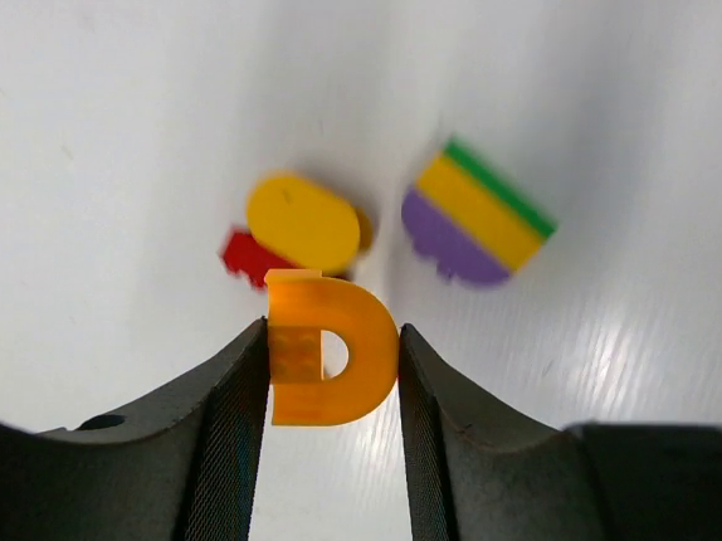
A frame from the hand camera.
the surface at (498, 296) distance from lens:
25.7 centimetres
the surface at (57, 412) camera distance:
32.0 centimetres
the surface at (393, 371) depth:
14.6 centimetres
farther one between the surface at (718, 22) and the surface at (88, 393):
The surface at (88, 393)
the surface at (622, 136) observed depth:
24.1 centimetres
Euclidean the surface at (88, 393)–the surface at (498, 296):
26.4 centimetres
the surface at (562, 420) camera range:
25.3 centimetres
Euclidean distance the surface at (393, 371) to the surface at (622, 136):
17.9 centimetres
